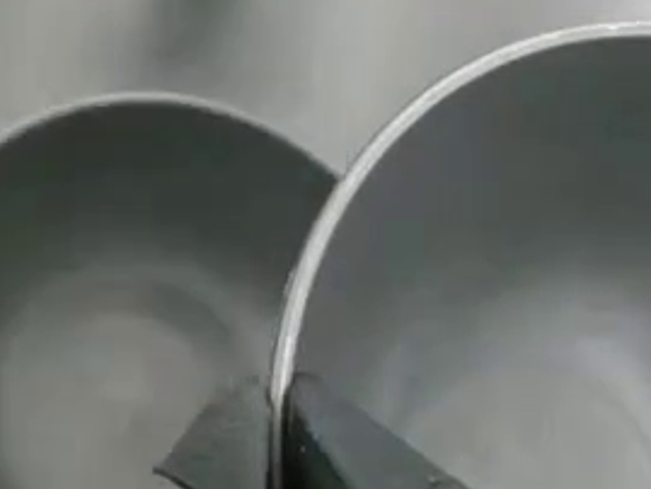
1. What's the distance to the surface at (497, 361) from the camera position? Measure in meters. Return JSON.
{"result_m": 0.154}
2. Which object, the surface at (562, 420) or the surface at (110, 439), has more distance to the camera? Return JSON.
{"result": "surface at (110, 439)"}
3. How far off is the surface at (286, 429) from whoever took this picture? Measure in meters. Return JSON.
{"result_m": 0.090}
4. Which is nearer in depth, the surface at (37, 8) or the surface at (615, 177)? Return JSON.
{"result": "surface at (615, 177)"}
5. Looking at this photo, what's the depth of the surface at (594, 153)? Measure in meters. Return JSON.
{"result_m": 0.148}
6. Say how far the surface at (37, 8) is from the surface at (594, 153). Measure in meters. Return JSON.
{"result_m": 0.327}
7. Between the surface at (286, 429) and the surface at (615, 177), how far is it? Measure in meters. Return JSON.
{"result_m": 0.089}
